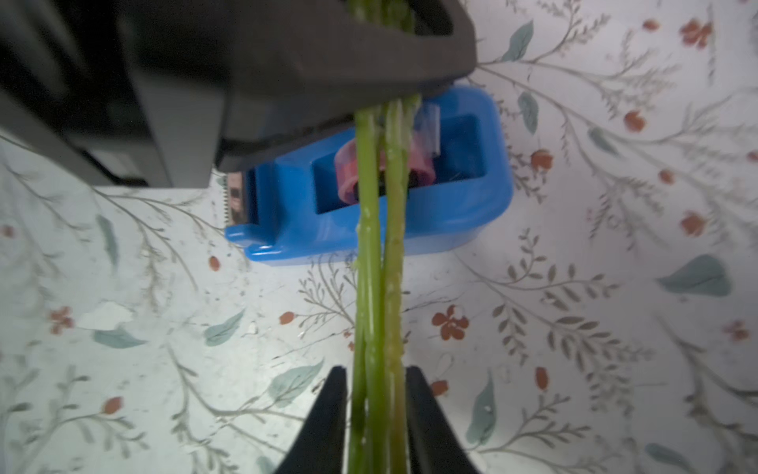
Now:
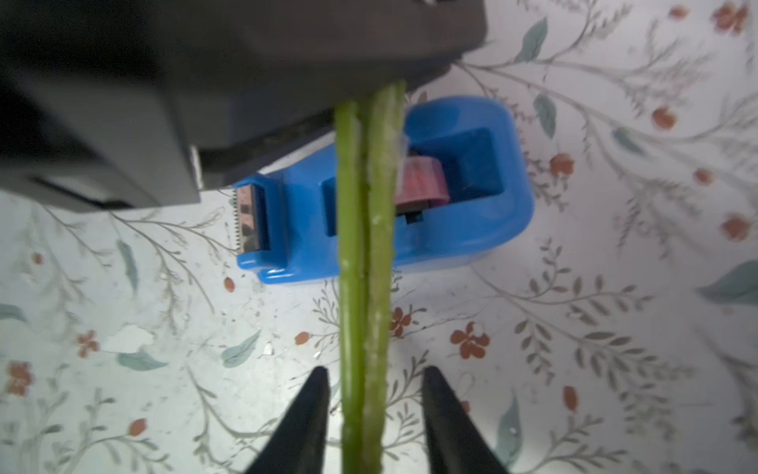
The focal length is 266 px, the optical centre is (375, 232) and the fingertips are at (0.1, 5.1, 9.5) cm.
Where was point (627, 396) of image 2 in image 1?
[593, 377]
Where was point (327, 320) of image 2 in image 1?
[313, 300]
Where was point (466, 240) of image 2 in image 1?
[449, 220]
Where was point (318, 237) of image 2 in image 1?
[307, 214]
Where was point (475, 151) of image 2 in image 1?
[462, 136]
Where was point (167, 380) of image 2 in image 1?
[145, 358]
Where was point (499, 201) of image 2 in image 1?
[481, 184]
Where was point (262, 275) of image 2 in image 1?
[249, 251]
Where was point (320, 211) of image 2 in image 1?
[310, 189]
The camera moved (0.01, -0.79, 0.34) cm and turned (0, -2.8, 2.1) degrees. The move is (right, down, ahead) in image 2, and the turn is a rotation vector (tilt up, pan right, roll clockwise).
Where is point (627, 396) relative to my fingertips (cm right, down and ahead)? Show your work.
Same point in image 1: (593, 377)
Lens distortion: small
Corrected for the turn = (593, 377) rotated by (0, 2.8, -2.1) degrees = (621, 375)
Disparity in y = 375 - 396 = -21 px
Pixels from centre = 375 - 232 = 143 px
Depth = (focal length × move down - pixels from centre × move ahead) / disparity = (266 × (-0.79) - 143 × 0.34) / (-21) = (-210.14 - 48.62) / (-21) = -258.76 / (-21) = 12.3 cm
Right of the camera ≈ 11.7 cm
Down from the camera ≈ 7.1 cm
Offset = (right, down, depth) - fingertips = (11.7, 7.1, 12.3) - (0.1, 5.1, 9.5) = (11.6, 2.0, 2.8) cm
Between the fingers? no
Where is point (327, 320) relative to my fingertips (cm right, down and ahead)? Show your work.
Same point in image 1: (313, 300)
Lens distortion: small, but non-square pixels can throw off triangulation
Estimated depth ≈ 13.8 cm
Right of the camera ≈ -2.5 cm
Down from the camera ≈ 4.3 cm
Offset = (right, down, depth) - fingertips = (-2.5, 4.3, 13.8) - (0.1, 5.1, 9.5) = (-2.6, -0.8, 4.3) cm
Between the fingers? no
